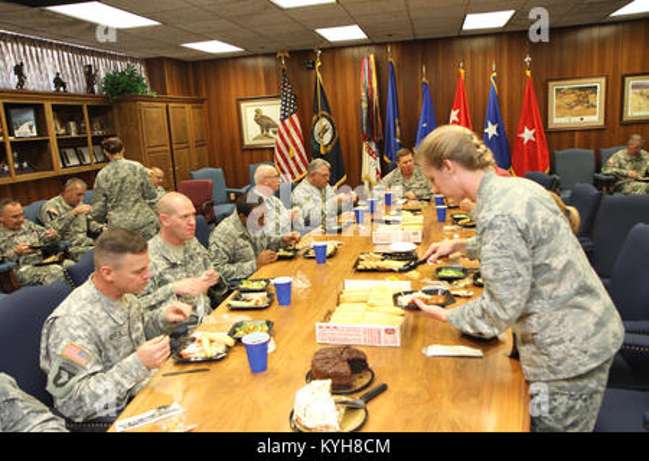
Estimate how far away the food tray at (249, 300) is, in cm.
219.1
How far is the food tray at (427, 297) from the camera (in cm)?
201.4
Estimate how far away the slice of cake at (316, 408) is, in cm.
126.1
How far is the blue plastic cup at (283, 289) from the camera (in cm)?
216.4
